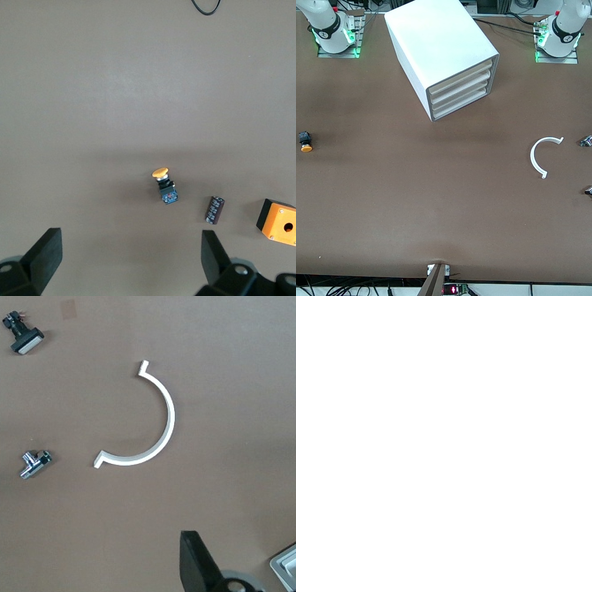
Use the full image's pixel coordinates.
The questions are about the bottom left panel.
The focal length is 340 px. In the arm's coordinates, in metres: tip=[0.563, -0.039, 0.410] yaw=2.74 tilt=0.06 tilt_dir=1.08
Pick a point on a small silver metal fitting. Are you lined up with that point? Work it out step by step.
Small silver metal fitting: at (33, 463)
Spot straight below the gripper: (98, 410)
Offset right in the picture ≈ -0.107 m
Offset up in the picture ≈ -0.083 m
Picture right, in the arm's axes = (cos(yaw), sin(yaw)) = (cos(2.74), sin(2.74)) = (-0.920, 0.391)
Picture up, in the arm's axes = (-sin(yaw), cos(yaw)) = (-0.391, -0.920)
Move = offset right × picture right + offset up × picture up = -0.107 × (-0.920, 0.391) + (-0.083) × (-0.391, -0.920) = (0.131, 0.035) m
Target = tip + move = (0.563, -0.039) + (0.131, 0.035) = (0.694, -0.004) m
Distance to move = √(0.131² + 0.035²) = 0.136 m
Lined up (within 0.02 m)? 0.136 ≥ 0.02, so no
